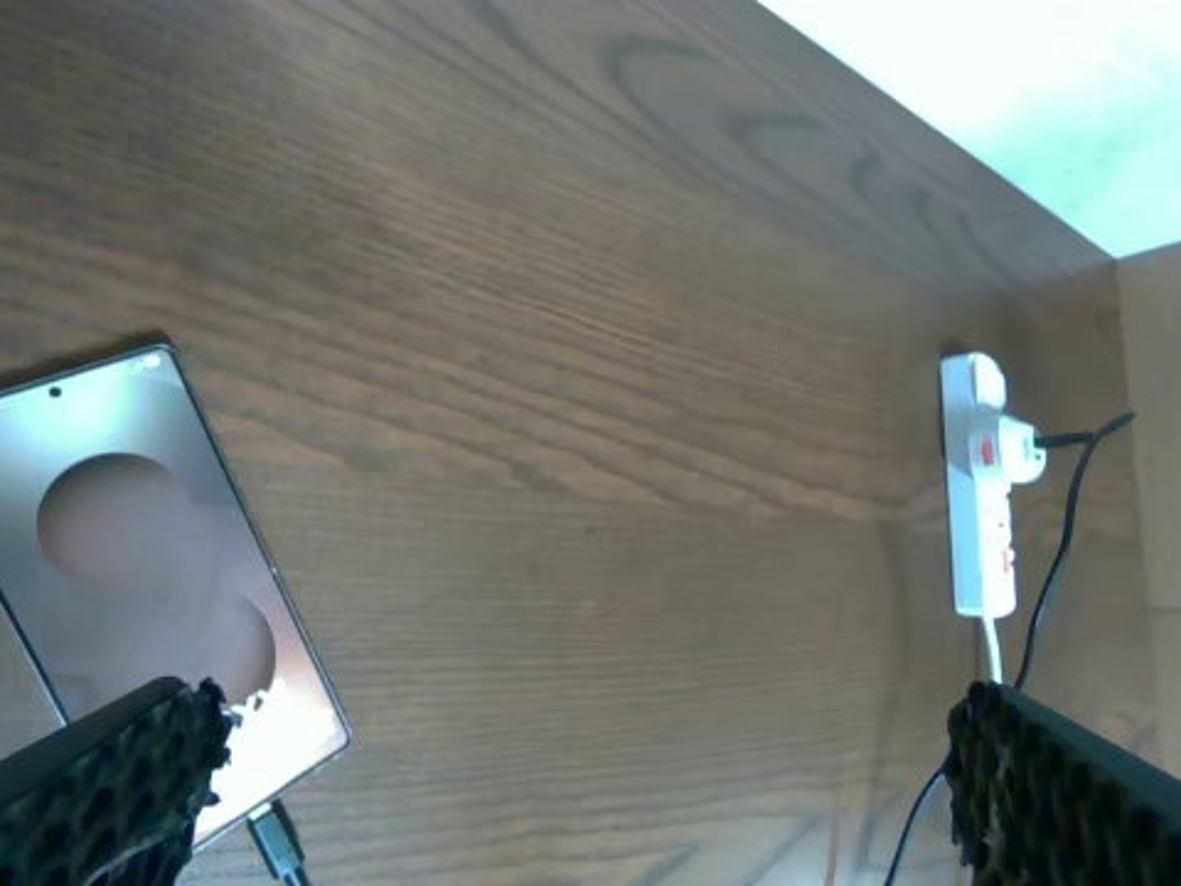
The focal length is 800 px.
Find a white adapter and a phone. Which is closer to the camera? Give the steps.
White adapter: at (992, 454), depth ≈ 59.8 cm
Phone: at (75, 458), depth ≈ 25.5 cm
Depths: 25.5 < 59.8
Closer to the camera: phone
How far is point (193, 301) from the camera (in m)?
0.29
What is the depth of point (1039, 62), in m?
0.62
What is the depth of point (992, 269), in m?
0.74
